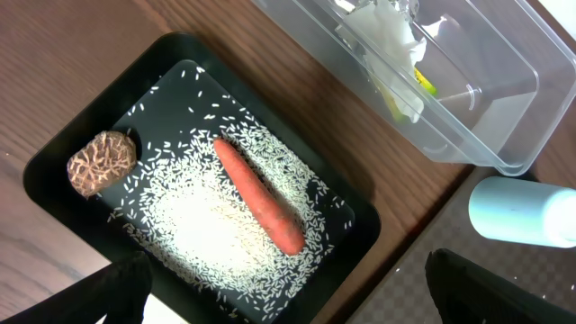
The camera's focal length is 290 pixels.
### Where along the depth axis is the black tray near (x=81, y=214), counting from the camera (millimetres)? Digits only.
264

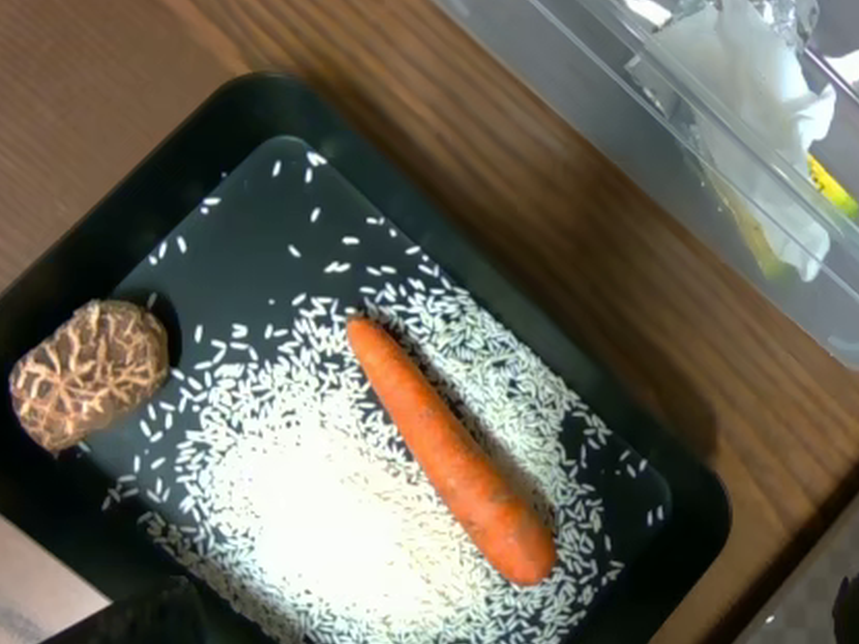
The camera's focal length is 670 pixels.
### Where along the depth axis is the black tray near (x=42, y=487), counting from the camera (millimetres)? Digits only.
266

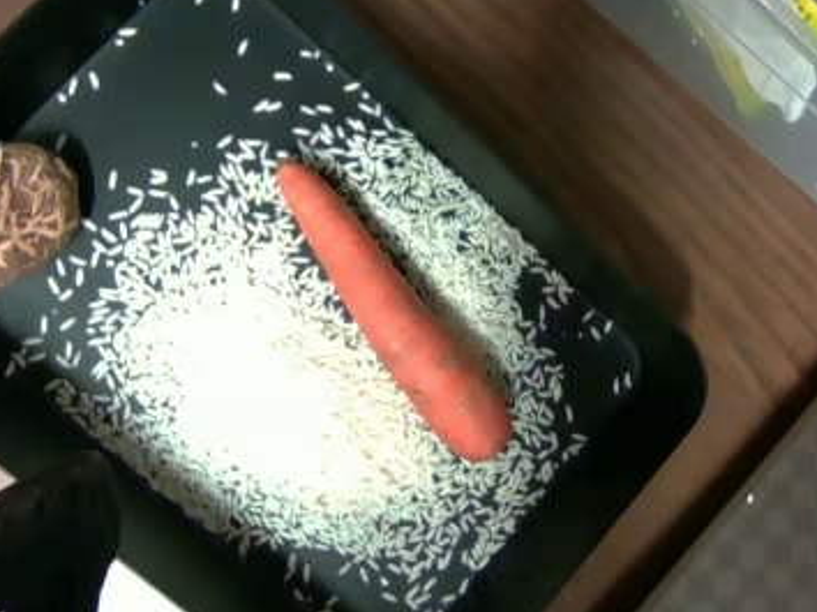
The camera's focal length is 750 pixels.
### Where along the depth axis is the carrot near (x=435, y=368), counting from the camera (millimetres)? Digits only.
277

